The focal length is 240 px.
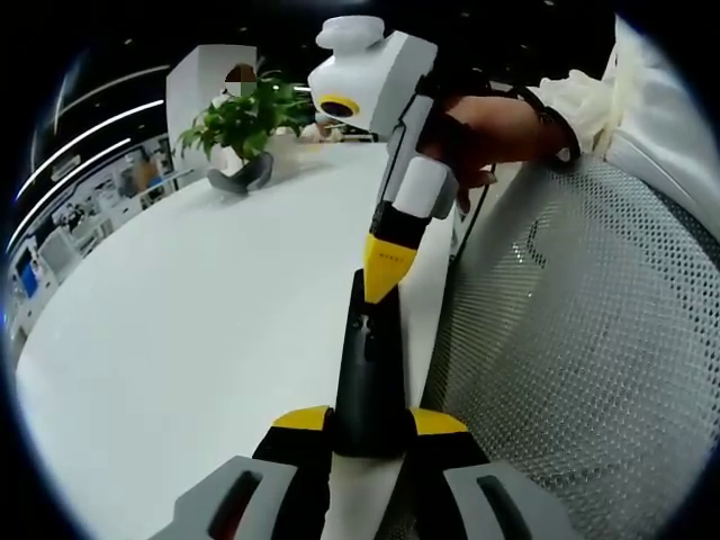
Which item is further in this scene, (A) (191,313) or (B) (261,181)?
(B) (261,181)

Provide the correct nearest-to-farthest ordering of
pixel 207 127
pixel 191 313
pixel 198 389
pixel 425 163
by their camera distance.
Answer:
pixel 425 163 → pixel 198 389 → pixel 191 313 → pixel 207 127

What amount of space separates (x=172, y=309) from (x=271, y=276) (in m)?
0.124

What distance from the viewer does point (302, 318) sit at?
0.186m

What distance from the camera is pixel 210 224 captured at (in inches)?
13.96

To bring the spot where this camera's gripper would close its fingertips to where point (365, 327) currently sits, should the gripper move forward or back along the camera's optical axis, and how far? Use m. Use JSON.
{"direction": "forward", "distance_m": 0.026}

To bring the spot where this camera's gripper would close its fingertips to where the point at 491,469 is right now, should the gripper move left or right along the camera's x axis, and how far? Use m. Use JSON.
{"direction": "right", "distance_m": 0.039}

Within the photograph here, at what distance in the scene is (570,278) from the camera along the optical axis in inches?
3.80

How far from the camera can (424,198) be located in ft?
0.353

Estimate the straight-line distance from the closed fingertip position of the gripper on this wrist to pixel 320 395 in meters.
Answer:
0.037

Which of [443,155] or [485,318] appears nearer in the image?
[443,155]

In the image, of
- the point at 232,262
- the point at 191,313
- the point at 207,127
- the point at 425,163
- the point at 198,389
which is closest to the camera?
the point at 425,163

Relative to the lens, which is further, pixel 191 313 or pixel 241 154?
pixel 241 154

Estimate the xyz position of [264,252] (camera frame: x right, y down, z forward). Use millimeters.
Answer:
(-131, -41, 268)

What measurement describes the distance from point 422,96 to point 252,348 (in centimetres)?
19.9

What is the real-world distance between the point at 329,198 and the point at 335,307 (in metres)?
0.281

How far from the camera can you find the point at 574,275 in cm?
9.5

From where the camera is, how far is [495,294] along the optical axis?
15.4cm

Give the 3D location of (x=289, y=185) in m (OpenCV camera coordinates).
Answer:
(-0.196, -0.241, 0.506)

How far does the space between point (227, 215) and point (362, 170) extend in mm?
369

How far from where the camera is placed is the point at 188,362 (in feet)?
0.474

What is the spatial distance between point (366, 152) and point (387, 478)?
102.2 cm

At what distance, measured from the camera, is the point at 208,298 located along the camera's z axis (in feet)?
0.668

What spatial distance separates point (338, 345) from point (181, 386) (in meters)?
0.133

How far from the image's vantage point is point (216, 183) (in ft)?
1.372

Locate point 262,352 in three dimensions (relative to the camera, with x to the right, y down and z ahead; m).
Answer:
(-0.082, 0.049, 0.160)

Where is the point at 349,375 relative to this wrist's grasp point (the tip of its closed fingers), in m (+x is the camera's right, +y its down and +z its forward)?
(-0.011, 0.000, 0.005)
